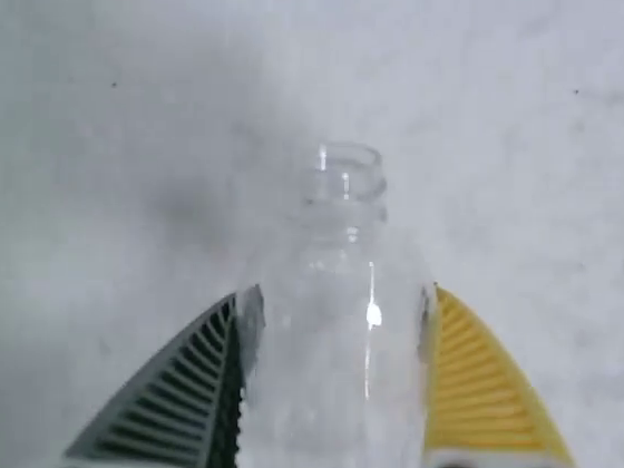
Input: Estimate the distance between the camera and pixel x=247, y=236.
Output: 159 millimetres
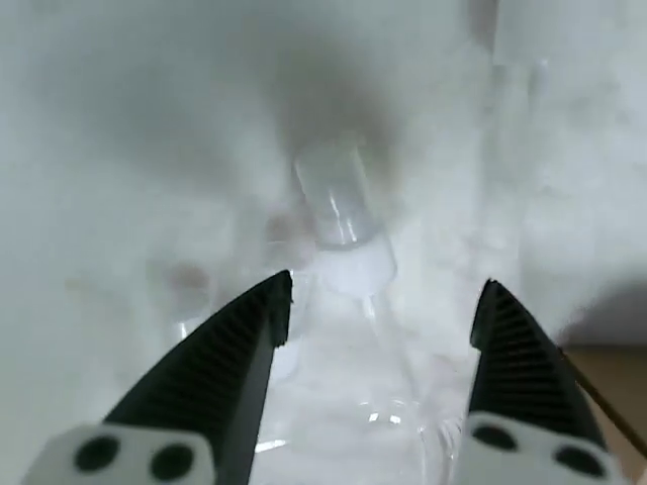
Input: Estimate the distance between the camera and pixel x=217, y=88.
Output: 138 millimetres
